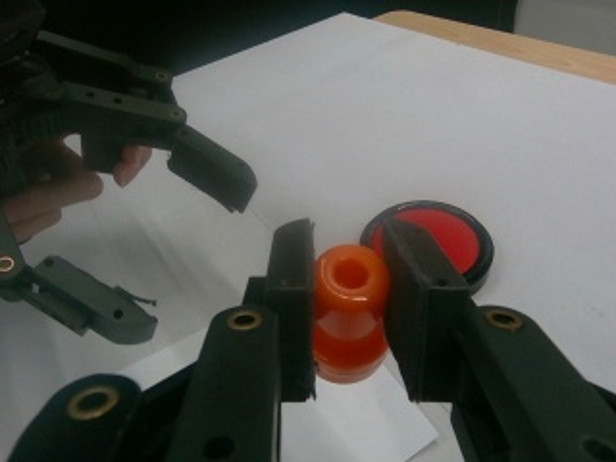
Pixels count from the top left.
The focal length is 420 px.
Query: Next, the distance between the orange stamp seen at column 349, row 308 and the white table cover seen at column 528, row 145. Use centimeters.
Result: approx. 26.3 centimeters
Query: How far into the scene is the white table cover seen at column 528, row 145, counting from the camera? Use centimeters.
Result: approx. 29.2 centimeters
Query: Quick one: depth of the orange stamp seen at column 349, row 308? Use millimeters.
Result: approx. 88 millimeters
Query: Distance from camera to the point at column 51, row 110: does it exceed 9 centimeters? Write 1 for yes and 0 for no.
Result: 1
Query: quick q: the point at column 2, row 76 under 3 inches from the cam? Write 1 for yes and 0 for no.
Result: 0
